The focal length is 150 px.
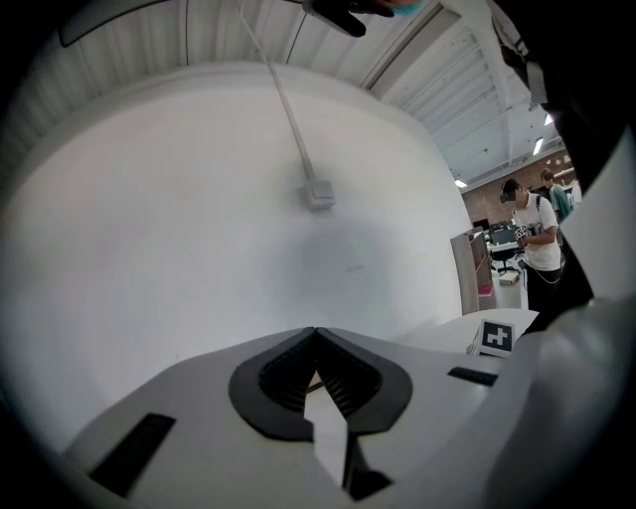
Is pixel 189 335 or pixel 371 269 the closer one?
pixel 189 335

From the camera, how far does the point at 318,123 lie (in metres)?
0.567

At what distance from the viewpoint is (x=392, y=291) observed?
1.801 ft

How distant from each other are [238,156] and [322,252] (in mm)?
420

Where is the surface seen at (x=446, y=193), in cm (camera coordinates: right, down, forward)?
(114.4, -54.2, 102.4)

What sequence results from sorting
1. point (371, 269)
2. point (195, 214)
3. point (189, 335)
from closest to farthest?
point (189, 335) → point (195, 214) → point (371, 269)

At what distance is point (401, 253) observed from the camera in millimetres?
610

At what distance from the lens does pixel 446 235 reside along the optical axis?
0.852 m

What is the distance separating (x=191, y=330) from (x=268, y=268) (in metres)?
0.263

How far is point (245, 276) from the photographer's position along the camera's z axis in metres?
0.367

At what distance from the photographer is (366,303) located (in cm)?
49.1

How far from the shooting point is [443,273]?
0.752 metres

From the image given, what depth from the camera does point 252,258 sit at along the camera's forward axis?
382mm

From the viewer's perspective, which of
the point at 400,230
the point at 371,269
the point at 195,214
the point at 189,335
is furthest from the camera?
the point at 400,230

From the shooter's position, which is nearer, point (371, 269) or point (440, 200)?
point (371, 269)

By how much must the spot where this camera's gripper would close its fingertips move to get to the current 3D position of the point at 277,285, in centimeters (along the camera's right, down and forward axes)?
(-11.3, 3.1, 28.4)

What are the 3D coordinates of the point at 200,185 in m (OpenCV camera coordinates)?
(-0.340, -0.203, 0.351)

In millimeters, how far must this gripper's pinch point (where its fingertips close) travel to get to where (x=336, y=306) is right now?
358

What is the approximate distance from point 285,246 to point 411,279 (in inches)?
22.48

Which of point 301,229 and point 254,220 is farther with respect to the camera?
point 301,229

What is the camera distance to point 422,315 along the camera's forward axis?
0.613 m

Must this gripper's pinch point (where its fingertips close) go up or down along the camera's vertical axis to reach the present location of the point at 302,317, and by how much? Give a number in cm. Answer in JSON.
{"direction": "down", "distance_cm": 12.4}

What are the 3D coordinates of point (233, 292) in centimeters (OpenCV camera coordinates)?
(-21.3, 9.7, 34.8)

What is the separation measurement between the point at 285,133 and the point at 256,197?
1.049ft

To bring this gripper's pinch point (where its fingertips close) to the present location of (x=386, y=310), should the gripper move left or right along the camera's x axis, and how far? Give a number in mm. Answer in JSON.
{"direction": "right", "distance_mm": 256}

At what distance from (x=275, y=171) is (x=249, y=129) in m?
0.224

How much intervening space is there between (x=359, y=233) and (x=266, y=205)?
0.329 m
